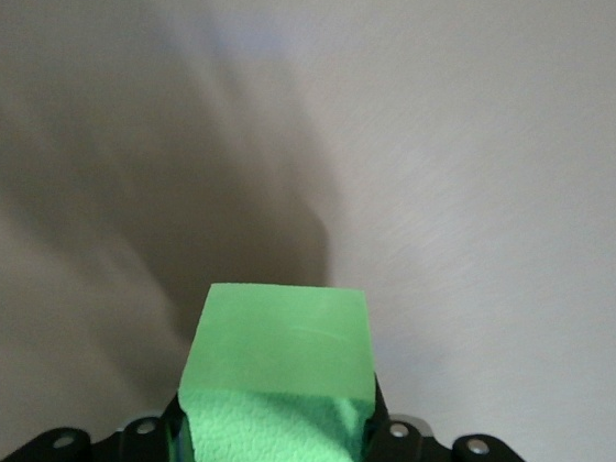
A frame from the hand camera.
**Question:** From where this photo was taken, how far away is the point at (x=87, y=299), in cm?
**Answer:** 19.9 centimetres

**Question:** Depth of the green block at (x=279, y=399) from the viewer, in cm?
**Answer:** 11.5 centimetres

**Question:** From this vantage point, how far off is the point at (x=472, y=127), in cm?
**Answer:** 17.4 centimetres

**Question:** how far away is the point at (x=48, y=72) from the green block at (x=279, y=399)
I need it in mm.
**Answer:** 147 millimetres

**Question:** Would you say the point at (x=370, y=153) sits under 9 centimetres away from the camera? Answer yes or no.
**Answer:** No

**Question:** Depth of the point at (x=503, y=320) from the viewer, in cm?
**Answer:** 20.9 centimetres

